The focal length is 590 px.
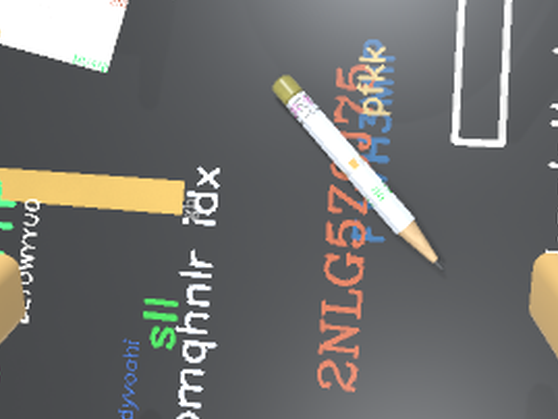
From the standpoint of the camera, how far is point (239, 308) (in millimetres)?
213

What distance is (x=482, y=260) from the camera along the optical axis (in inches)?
7.61

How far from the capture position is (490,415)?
195mm

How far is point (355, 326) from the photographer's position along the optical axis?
0.204 metres

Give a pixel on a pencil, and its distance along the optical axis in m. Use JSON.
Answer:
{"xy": [353, 166], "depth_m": 0.194}

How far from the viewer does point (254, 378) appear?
8.40 inches

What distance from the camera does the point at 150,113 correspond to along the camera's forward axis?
0.218m

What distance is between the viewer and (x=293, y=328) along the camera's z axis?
209mm
